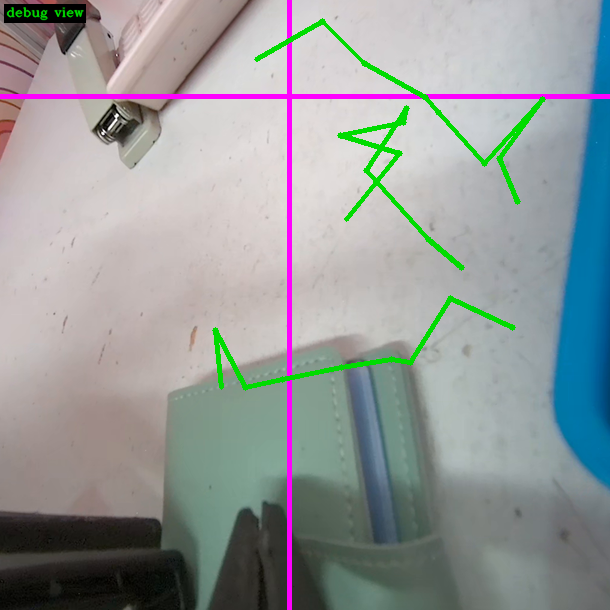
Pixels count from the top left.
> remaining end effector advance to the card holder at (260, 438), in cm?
~2.1 centimeters.
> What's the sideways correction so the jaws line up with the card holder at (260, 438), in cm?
0.2 centimeters to the right.
